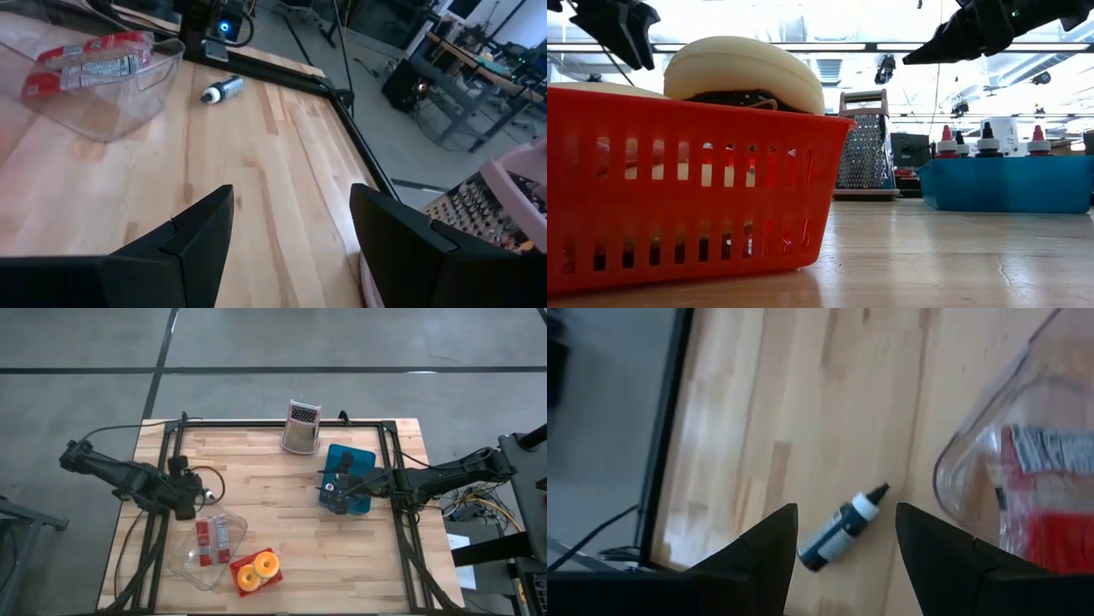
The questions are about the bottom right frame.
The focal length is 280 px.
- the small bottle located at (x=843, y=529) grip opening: 3.1 centimetres
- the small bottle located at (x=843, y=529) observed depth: 27.4 centimetres
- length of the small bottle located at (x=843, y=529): 11.8 centimetres
